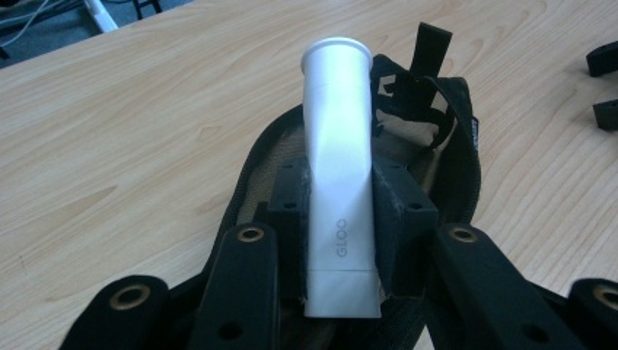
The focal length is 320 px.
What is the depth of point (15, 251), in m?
0.191
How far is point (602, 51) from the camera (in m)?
0.260
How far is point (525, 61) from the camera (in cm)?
28.9
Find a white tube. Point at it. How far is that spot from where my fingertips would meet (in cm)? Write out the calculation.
Where the fingertips would meet: at (336, 196), depth ≈ 11.4 cm
White tube: at (341, 273), depth ≈ 9.1 cm
Forward = object depth - fingertip depth = 9.1 - 11.4 = -2.3 cm
Right of the fingertips ≈ 0.0 cm
Down from the fingertips ≈ 2.1 cm
Total distance = √(forward² + right² + down²) = √((-2.3)² + 0.0² + 2.1²) = 3.1 cm
